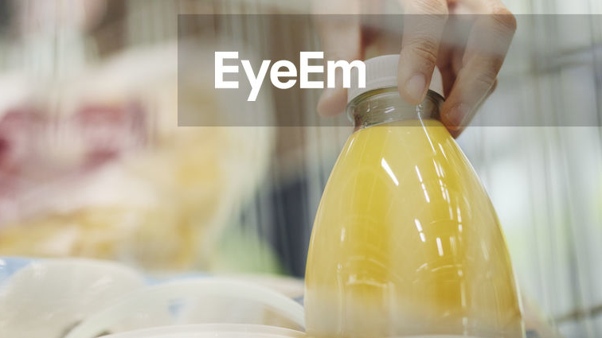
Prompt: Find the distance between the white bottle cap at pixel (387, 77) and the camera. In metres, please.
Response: 0.670 m, roughly.

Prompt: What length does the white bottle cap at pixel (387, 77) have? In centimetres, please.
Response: I make the white bottle cap at pixel (387, 77) about 4.2 cm.

